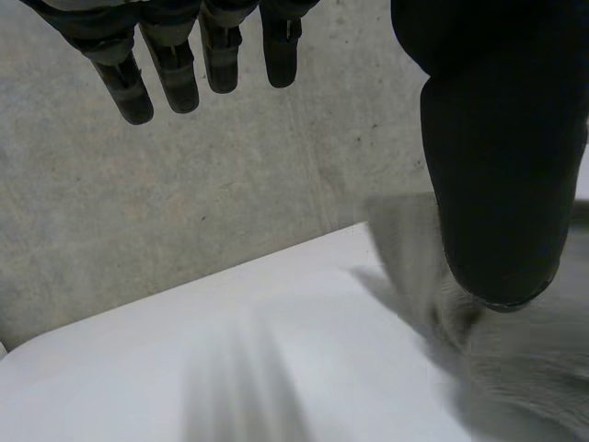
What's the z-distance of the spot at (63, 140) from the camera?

Approx. 53.8 centimetres.

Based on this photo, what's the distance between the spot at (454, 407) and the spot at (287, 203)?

Approx. 45.0 centimetres.

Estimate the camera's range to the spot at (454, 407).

Approx. 25.6 centimetres.

